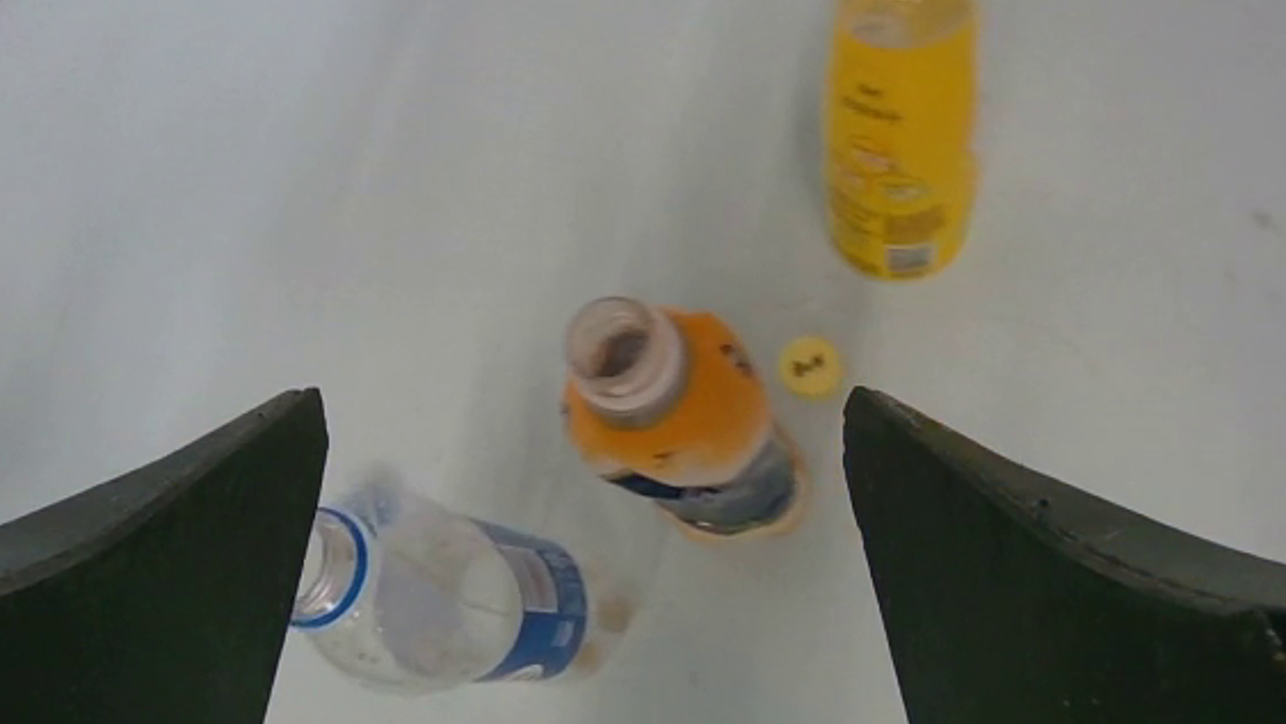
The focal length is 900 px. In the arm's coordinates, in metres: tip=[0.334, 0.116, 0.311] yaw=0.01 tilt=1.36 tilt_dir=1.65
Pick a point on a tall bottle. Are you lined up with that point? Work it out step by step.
Tall bottle: pixel (901, 99)
Spot straight below the gripper: (787, 621)
Gap right in the image ≈ 0.074 m
Gap up in the image ≈ 0.151 m
Image right, in the arm's axes = (cos(yaw), sin(yaw)) = (cos(0.01), sin(0.01)) = (1.000, 0.010)
Image up, in the arm's axes = (-sin(yaw), cos(yaw)) = (-0.010, 1.000)
Move = gap right × image right + gap up × image up = 0.074 × (1.000, 0.010) + 0.151 × (-0.010, 1.000) = (0.072, 0.152) m
Goal = tip + move = (0.334, 0.116) + (0.072, 0.152) = (0.406, 0.268) m
Distance to move = √(0.072² + 0.152²) = 0.168 m
Lined up (within 0.02 m)? 0.168 ≥ 0.02, so no
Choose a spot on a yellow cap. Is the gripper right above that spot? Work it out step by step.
Yellow cap: pixel (809, 359)
Spot straight below the gripper: (787, 621)
Gap right in the image ≈ 0.024 m
Gap up in the image ≈ 0.117 m
Image right, in the arm's axes = (cos(yaw), sin(yaw)) = (cos(0.01), sin(0.01)) = (1.000, 0.010)
Image up, in the arm's axes = (-sin(yaw), cos(yaw)) = (-0.010, 1.000)
Move = gap right × image right + gap up × image up = 0.024 × (1.000, 0.010) + 0.117 × (-0.010, 1.000) = (0.023, 0.117) m
Goal = tip + move = (0.334, 0.116) + (0.023, 0.117) = (0.357, 0.233) m
Distance to move = √(0.023² + 0.117²) = 0.119 m
Lined up (within 0.02 m)? 0.119 ≥ 0.02, so no
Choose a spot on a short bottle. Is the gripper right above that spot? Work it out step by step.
Short bottle: pixel (423, 599)
Spot straight below the gripper: (787, 621)
Gap right in the image ≈ -0.083 m
Gap up in the image ≈ -0.012 m, after correcting for the viewing angle (in raw pixels, the point is above the landing spot)
Image right, in the arm's axes = (cos(yaw), sin(yaw)) = (cos(0.01), sin(0.01)) = (1.000, 0.010)
Image up, in the arm's axes = (-sin(yaw), cos(yaw)) = (-0.010, 1.000)
Move = gap right × image right + gap up × image up = -0.083 × (1.000, 0.010) + (-0.012) × (-0.010, 1.000) = (-0.083, -0.013) m
Goal = tip + move = (0.334, 0.116) + (-0.083, -0.013) = (0.251, 0.103) m
Distance to move = √((-0.083)² + (-0.013)²) = 0.084 m
Lined up (within 0.02 m)? 0.084 ≥ 0.02, so no
